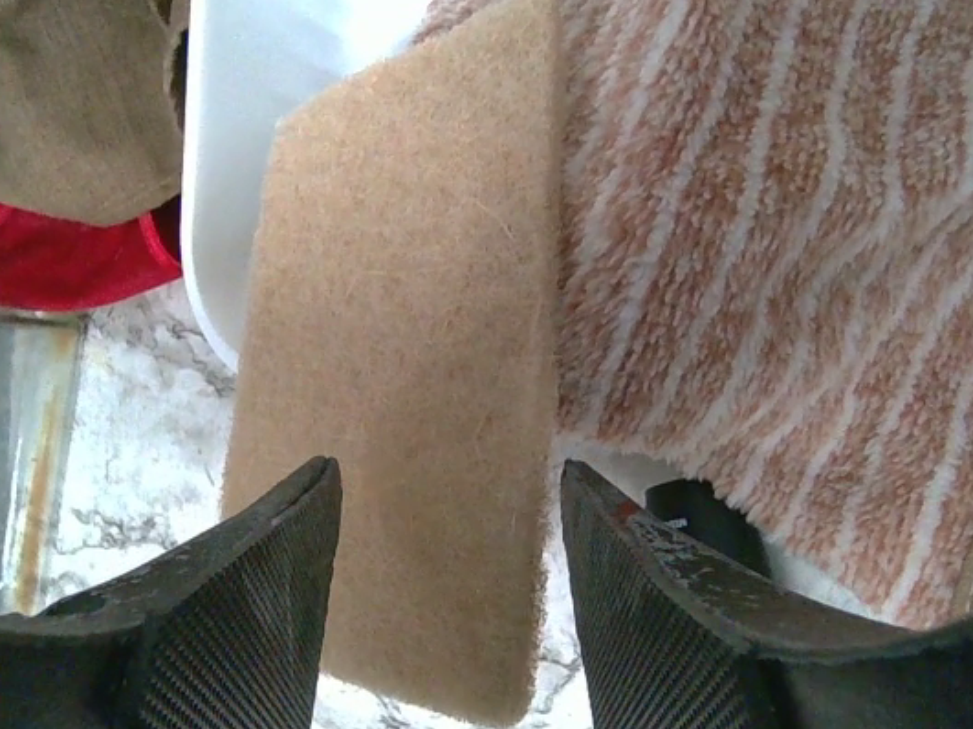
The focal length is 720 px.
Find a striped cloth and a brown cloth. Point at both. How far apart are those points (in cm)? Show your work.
Striped cloth: pixel (805, 211), depth ~ 12.7 cm
Brown cloth: pixel (396, 358), depth ~ 15.8 cm
Difference in the image plane ~ 7.9 cm
Depth difference = 15.8 - 12.7 = 3.1 cm
Total distance = sqrt(difference in the image plane**2 + depth difference**2) = sqrt(7.9**2 + 3.1**2) = 8.5 cm
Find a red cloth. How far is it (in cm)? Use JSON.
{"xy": [10, 257], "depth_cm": 37.4}
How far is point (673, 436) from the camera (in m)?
0.152
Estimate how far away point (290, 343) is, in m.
0.181
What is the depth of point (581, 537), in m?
0.128
